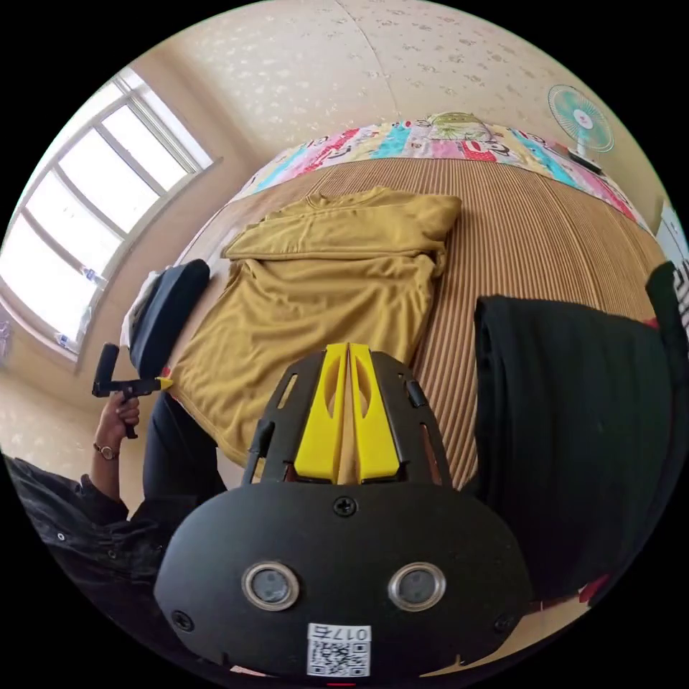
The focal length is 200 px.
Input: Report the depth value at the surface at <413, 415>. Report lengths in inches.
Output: 3.0 inches.
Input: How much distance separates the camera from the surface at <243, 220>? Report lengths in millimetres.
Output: 700 millimetres.
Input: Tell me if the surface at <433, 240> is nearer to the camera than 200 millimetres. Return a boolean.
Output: False
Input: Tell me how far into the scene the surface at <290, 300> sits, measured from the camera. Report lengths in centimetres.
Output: 35.1 centimetres.
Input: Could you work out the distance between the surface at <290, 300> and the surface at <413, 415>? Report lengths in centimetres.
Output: 32.6 centimetres.
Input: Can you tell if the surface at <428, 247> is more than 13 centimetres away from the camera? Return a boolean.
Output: True
